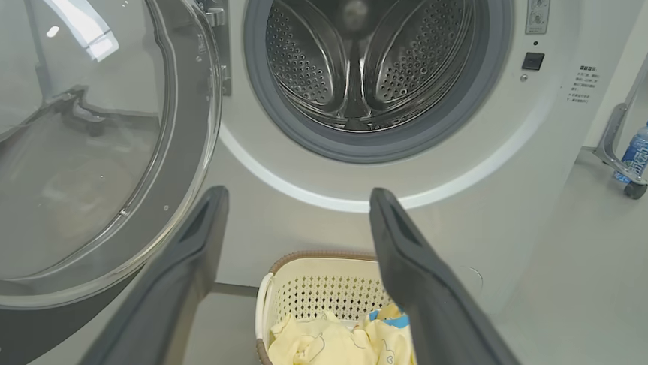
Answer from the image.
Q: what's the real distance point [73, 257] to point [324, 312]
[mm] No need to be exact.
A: Roughly 428 mm.
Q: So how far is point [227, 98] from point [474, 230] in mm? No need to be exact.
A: Around 415 mm.
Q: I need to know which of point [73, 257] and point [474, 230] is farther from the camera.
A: Point [474, 230] sits farther back.
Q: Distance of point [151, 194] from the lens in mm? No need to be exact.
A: Close to 373 mm.
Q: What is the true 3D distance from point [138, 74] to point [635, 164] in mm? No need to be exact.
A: Around 1407 mm, point to point.
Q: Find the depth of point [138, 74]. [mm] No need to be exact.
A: Approximately 319 mm.
